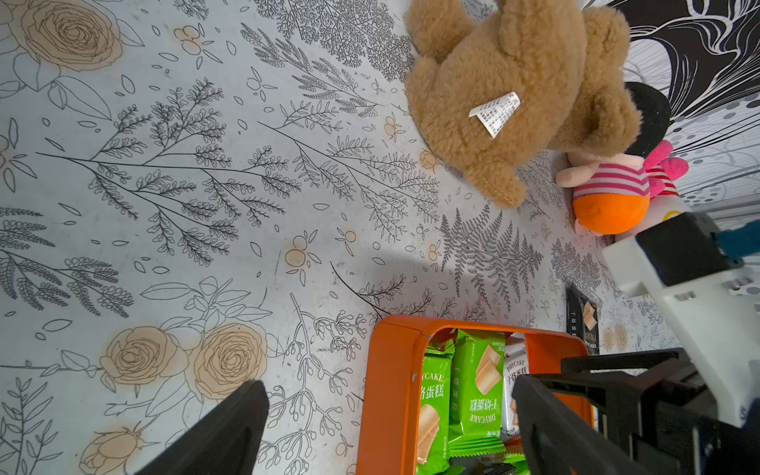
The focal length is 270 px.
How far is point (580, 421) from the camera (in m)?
0.066
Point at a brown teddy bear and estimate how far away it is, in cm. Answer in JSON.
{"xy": [521, 53], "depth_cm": 17.2}
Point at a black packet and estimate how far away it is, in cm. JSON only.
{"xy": [579, 304], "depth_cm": 32.0}
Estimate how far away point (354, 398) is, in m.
0.185
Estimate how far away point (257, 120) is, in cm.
17.9
